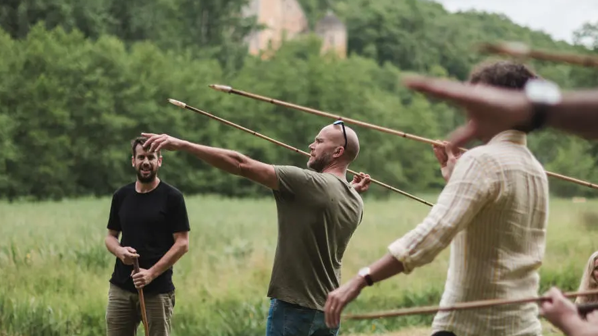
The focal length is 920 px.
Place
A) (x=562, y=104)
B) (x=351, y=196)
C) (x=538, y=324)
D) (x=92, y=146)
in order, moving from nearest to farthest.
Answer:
(x=562, y=104)
(x=538, y=324)
(x=351, y=196)
(x=92, y=146)

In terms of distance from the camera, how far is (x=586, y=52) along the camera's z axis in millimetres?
66361

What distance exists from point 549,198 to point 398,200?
170 feet

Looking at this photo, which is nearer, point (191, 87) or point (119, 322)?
point (119, 322)

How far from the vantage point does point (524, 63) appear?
12.6ft

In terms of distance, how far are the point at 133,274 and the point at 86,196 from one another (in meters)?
47.0

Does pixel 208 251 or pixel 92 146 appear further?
pixel 92 146

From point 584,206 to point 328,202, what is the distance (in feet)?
13.2

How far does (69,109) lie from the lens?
5764 centimetres

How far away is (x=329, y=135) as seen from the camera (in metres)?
6.14

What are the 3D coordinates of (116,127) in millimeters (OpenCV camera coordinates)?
(-11425, -2541, 58038)

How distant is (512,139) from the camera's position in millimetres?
4116

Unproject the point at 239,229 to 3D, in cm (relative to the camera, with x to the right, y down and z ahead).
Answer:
(-184, 193, 2865)

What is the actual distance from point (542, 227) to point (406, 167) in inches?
2964

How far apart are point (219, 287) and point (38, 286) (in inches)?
128

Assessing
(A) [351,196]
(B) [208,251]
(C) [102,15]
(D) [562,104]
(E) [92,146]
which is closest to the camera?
(D) [562,104]

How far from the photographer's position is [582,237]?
75.5 feet

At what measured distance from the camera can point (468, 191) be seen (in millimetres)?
3869

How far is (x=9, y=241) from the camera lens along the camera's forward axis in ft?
70.5

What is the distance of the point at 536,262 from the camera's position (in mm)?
4104

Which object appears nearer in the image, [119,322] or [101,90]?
[119,322]

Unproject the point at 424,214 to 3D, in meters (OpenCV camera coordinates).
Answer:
(5.30, 1.99, 38.75)

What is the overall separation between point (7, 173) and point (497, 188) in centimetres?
4954
